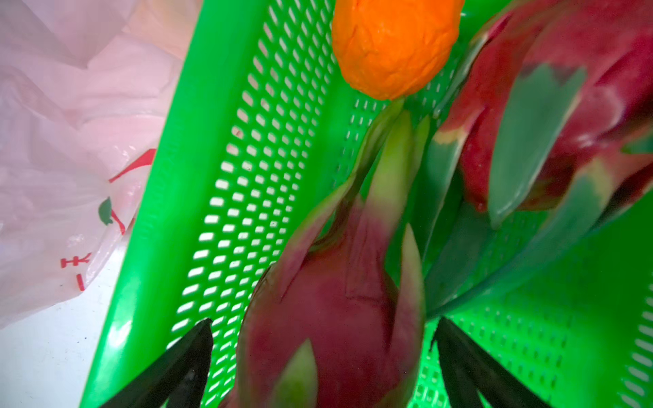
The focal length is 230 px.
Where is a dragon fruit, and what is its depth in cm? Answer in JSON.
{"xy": [330, 337], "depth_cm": 7.8}
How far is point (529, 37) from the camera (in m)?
0.090
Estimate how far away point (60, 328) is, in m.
0.201
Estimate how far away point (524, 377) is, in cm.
14.3
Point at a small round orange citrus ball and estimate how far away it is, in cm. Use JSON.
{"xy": [395, 38], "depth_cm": 11.0}
